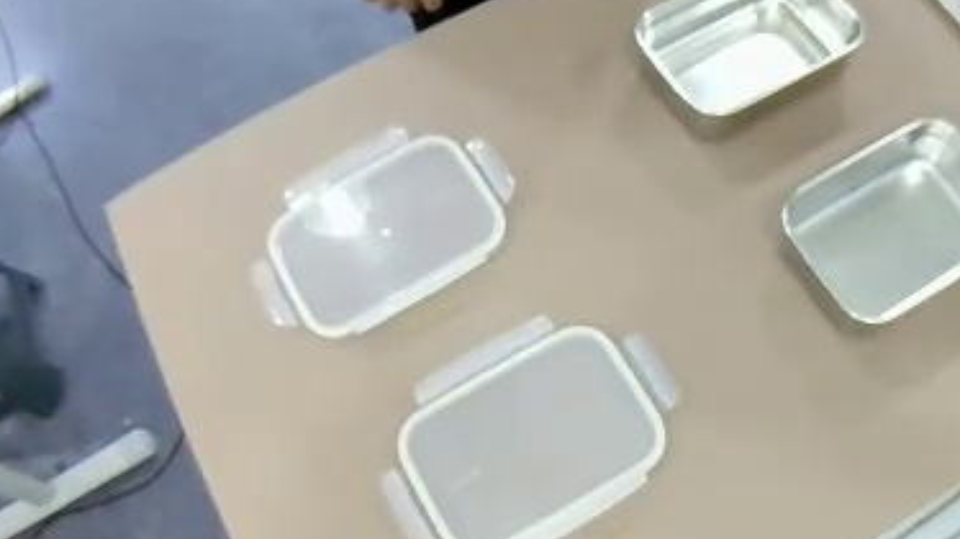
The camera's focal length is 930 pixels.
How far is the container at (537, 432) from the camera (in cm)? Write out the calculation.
Real size ~ 23.6 cm
Opposite edges: (396, 517), (658, 360)
Apparent size = sqrt((658 - 396)**2 + (517 - 360)**2) = 305 px
Depth = focal length * real size / apparent size = 930 * 23.6 / 305 = 72.0 cm
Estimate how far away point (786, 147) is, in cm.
79.1
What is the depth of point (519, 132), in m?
0.800
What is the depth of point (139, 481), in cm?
160.9
